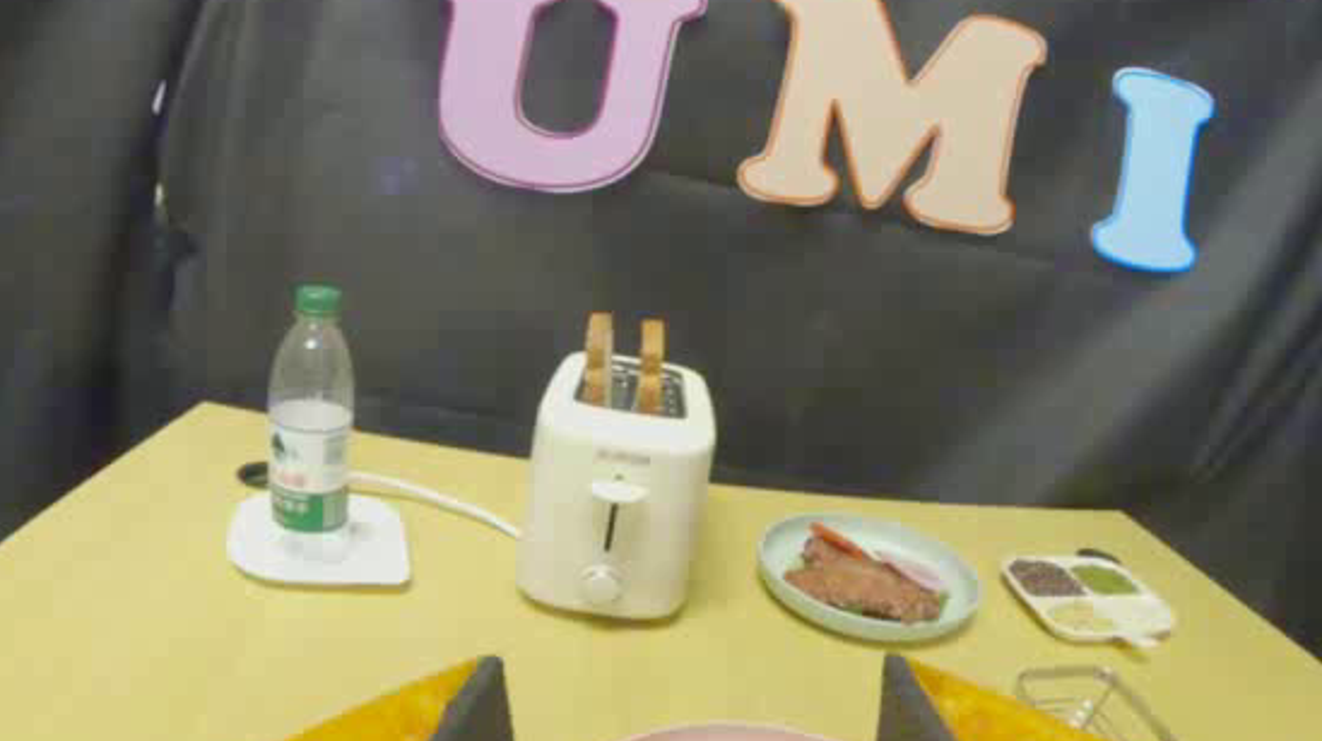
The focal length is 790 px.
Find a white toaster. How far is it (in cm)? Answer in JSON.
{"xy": [617, 465], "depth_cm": 50.7}
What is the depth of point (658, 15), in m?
0.83
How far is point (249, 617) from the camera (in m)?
0.43
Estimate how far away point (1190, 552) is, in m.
1.04
